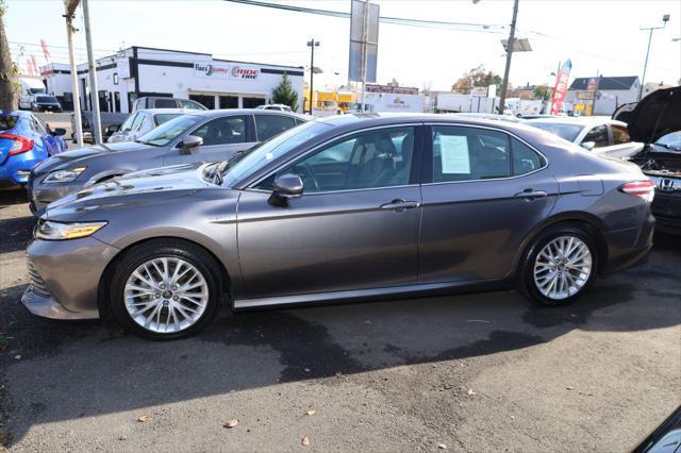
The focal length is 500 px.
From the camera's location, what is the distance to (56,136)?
10.0 meters

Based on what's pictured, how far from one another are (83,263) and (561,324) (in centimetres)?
376

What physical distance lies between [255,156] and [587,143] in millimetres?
6049

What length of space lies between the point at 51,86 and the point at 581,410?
222ft

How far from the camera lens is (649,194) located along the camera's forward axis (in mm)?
4660

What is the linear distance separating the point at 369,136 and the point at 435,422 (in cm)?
217

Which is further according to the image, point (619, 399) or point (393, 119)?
point (393, 119)

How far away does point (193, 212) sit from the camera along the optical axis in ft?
11.7

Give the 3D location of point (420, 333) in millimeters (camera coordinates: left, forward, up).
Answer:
(-643, 3996, -857)

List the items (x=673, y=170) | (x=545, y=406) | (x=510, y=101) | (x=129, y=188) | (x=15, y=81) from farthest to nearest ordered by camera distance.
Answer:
1. (x=510, y=101)
2. (x=15, y=81)
3. (x=673, y=170)
4. (x=129, y=188)
5. (x=545, y=406)

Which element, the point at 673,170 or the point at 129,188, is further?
the point at 673,170

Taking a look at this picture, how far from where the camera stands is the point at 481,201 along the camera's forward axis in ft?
13.3

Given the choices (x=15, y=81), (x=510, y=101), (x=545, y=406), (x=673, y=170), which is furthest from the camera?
(x=510, y=101)

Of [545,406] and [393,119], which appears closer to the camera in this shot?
[545,406]

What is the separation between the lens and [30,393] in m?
3.03

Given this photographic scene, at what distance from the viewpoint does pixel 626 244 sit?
14.9ft

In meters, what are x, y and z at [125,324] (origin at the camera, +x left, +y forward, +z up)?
(1.55, 3.59, -0.71)

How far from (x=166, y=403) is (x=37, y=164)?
225 inches

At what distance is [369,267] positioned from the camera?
3.86 meters

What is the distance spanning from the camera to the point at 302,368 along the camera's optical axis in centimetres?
342

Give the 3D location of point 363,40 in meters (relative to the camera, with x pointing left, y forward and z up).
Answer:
(-0.61, 13.30, 4.95)

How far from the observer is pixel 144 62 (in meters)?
36.1

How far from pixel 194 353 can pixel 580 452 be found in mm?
2505
